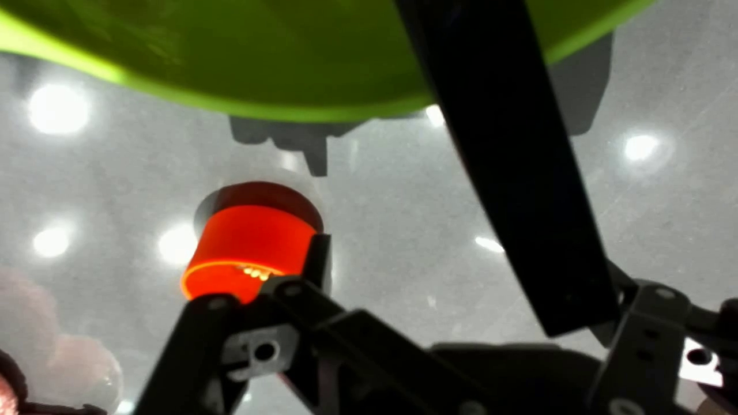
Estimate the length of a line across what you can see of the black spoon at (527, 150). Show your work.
Actual span ≈ 1.9 cm
Endpoints: (469, 175), (567, 134)
Apparent span = √((567 − 469)² + (175 − 134)²) = 106 px
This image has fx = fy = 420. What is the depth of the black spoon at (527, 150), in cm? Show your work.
Depth = focal length × actual span ÷ apparent span = 420 × 1.9 ÷ 106 = 7.5 cm
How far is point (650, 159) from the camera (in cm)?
21.1
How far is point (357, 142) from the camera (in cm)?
19.3
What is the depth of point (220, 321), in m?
0.10
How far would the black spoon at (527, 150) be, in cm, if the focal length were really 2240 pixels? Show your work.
Depth = focal length × actual span ÷ apparent span = 2240 × 1.9 ÷ 106 = 40.2 cm
